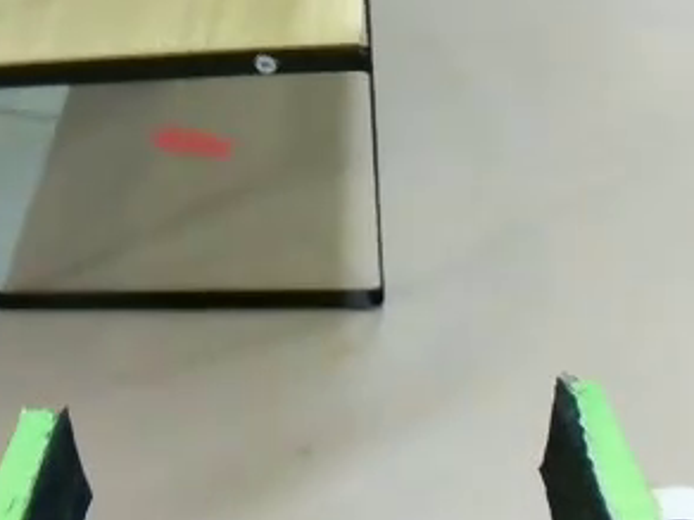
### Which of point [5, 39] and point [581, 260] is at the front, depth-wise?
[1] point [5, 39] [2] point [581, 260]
1

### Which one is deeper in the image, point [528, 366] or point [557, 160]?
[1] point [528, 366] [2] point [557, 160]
2

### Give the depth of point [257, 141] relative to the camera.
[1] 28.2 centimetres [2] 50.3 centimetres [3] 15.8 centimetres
2

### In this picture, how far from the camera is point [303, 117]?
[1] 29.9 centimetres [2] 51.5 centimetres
2

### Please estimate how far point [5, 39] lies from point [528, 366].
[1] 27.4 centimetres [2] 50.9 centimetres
1

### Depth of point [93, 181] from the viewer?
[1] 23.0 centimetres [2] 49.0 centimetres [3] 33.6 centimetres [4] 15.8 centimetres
2

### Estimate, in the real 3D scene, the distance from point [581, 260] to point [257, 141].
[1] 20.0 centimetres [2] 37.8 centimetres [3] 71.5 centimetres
1

